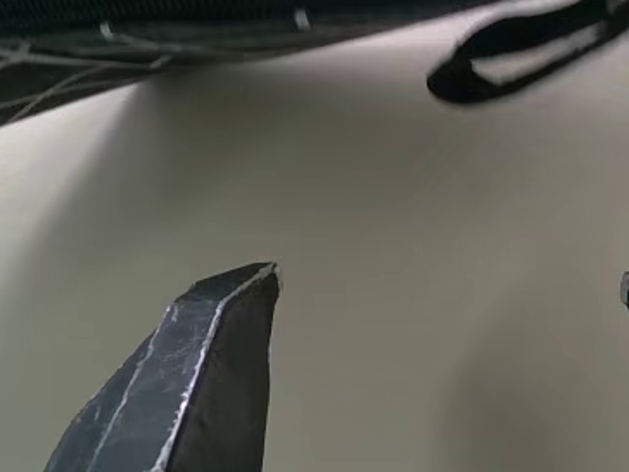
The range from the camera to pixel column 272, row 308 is ten centimetres.
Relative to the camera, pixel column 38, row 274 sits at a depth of twenty centimetres.
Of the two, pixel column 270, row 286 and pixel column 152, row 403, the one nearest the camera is pixel column 152, row 403.
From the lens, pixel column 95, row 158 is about twenty-three centimetres away.
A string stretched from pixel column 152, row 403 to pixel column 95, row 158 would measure eighteen centimetres.
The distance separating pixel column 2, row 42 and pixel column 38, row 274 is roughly nine centimetres.
